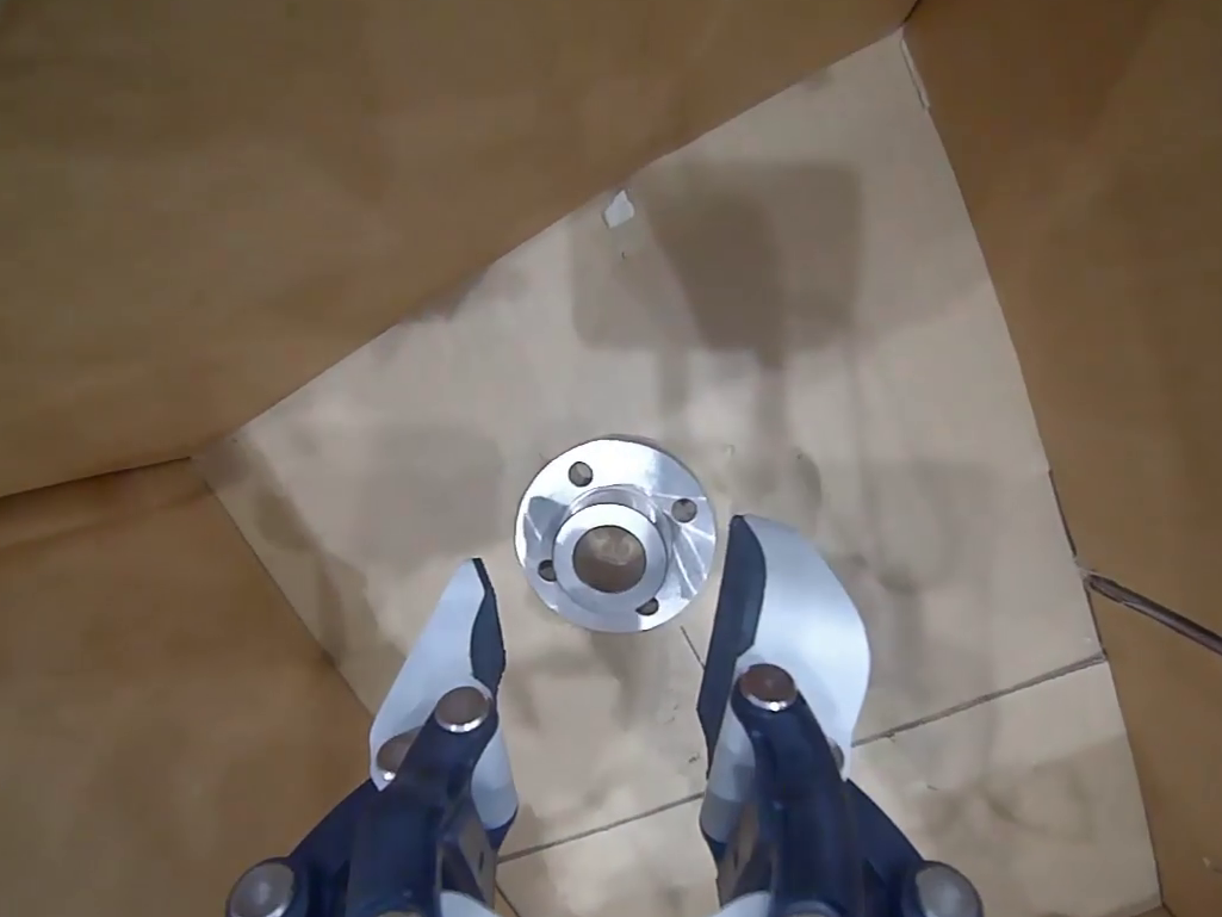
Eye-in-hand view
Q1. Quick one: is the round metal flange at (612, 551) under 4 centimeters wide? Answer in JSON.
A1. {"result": false}

